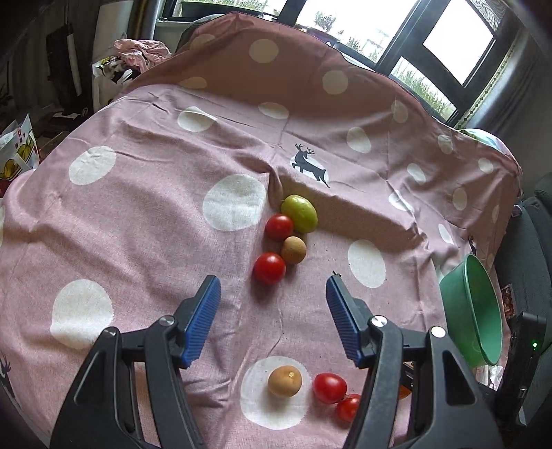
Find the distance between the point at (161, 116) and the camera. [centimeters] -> Somewhere near 26.9 cm.
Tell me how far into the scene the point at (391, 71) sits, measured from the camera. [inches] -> 33.5 in from the camera.
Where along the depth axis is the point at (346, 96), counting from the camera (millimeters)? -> Around 424 mm.
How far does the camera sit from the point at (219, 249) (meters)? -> Looks like 0.171 m.
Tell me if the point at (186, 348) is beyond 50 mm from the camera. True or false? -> True
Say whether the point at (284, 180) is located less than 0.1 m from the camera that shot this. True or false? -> False
